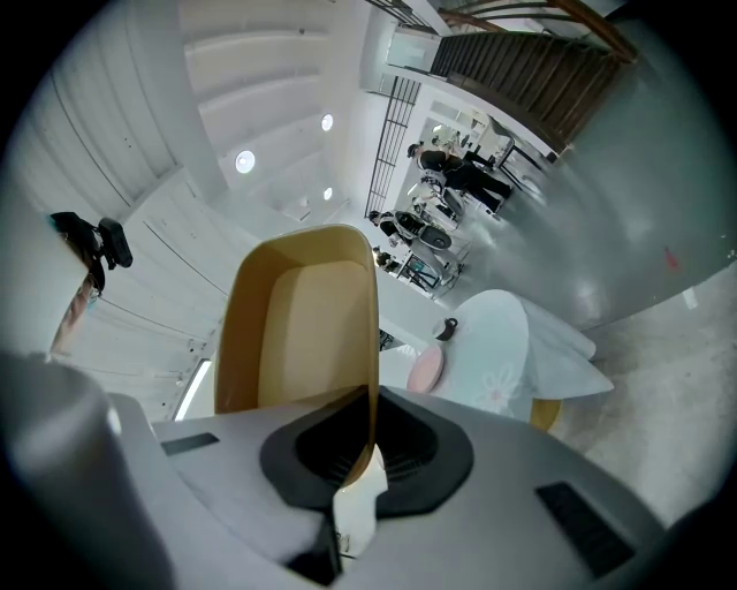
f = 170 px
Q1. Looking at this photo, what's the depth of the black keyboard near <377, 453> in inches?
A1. I can't spot any black keyboard.

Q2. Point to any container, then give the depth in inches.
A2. <297, 328>, 5.8 inches

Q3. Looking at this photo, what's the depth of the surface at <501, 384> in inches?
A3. Around 13.0 inches

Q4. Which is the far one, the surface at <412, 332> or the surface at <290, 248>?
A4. The surface at <412, 332>

